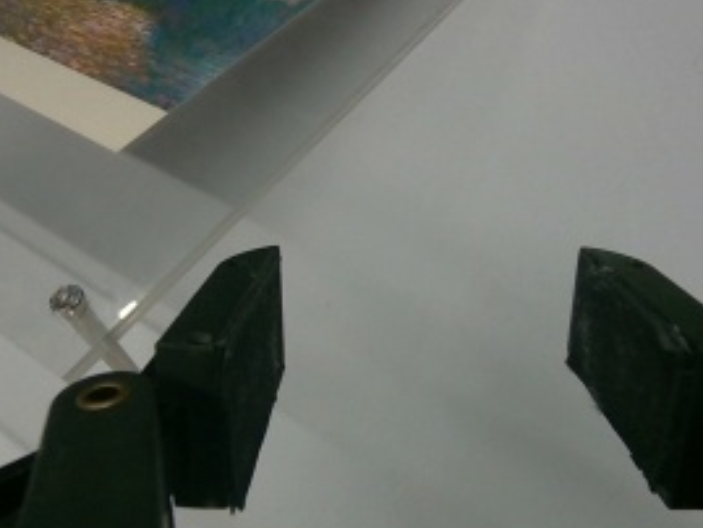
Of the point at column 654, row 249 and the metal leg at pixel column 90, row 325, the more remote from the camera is the point at column 654, row 249.
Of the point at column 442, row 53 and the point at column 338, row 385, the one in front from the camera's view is the point at column 338, row 385.
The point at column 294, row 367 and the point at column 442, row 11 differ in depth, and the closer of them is the point at column 294, row 367.
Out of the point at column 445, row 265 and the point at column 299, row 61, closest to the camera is the point at column 445, row 265.
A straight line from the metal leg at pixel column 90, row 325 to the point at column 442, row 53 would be nineteen centimetres long.
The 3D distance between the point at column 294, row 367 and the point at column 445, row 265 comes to six centimetres.
